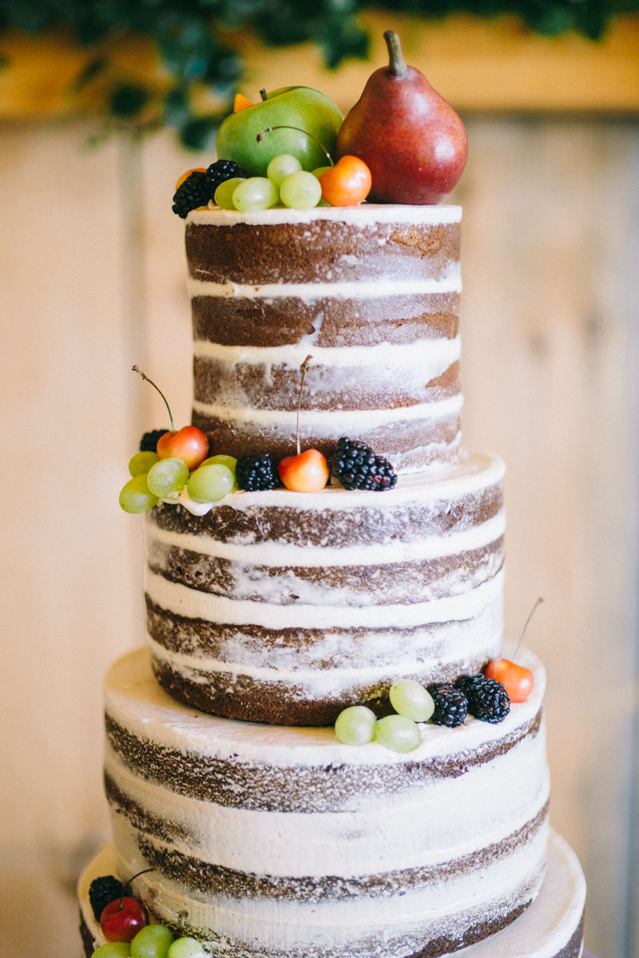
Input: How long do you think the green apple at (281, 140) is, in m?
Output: 0.073m
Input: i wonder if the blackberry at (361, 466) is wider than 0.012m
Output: yes
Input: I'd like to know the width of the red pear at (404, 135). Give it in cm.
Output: 6.9cm
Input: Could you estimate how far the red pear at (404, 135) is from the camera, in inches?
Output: 28.8in
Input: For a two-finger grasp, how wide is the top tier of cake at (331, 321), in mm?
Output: 152mm
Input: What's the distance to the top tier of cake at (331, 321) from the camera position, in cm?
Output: 73.6cm
